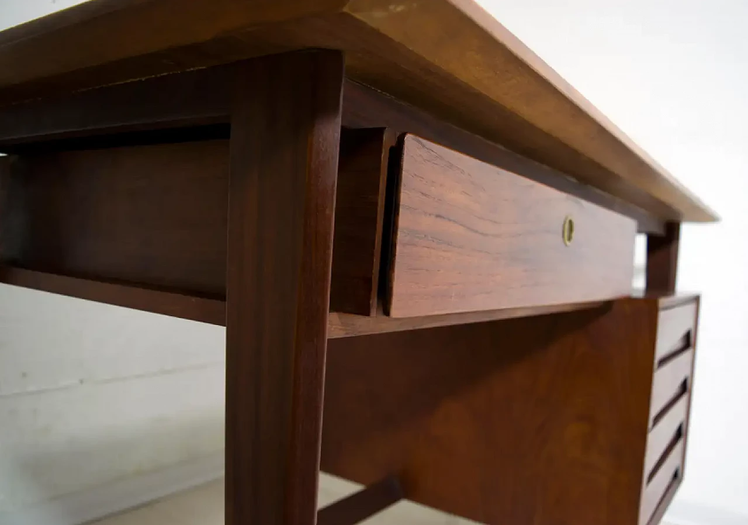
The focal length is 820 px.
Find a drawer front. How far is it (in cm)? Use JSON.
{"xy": [497, 240], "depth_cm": 123.7}
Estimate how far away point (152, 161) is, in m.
1.23
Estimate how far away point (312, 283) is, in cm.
101.5
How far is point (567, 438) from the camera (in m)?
1.77
